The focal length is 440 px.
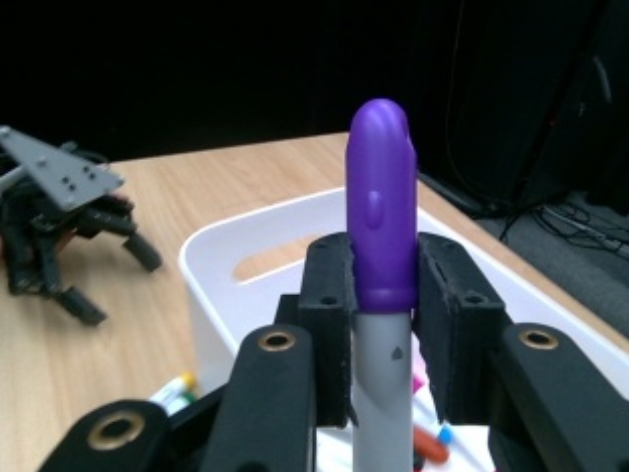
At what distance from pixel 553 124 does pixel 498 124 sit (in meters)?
0.192

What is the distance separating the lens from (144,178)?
597 mm

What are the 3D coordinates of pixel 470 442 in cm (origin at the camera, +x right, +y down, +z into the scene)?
(12.1, 16.0, 32.8)

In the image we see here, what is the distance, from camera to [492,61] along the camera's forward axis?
60.93 inches

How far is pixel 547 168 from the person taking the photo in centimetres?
171.2

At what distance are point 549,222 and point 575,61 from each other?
0.711 meters

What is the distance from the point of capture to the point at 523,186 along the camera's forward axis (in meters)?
1.735

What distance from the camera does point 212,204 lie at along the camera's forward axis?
566 mm

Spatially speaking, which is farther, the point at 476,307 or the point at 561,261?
the point at 561,261

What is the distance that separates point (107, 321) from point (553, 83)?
5.129 ft

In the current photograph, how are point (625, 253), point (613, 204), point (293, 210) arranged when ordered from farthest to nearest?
1. point (613, 204)
2. point (625, 253)
3. point (293, 210)

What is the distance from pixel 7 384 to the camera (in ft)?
1.142

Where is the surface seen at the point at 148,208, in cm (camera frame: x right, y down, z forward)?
(-20.0, -3.3, 54.7)

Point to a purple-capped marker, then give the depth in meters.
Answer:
(380, 239), 0.099 meters

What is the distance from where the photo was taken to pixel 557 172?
1789mm

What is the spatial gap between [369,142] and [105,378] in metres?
0.346

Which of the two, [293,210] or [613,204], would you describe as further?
[613,204]

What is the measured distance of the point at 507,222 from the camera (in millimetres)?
1807
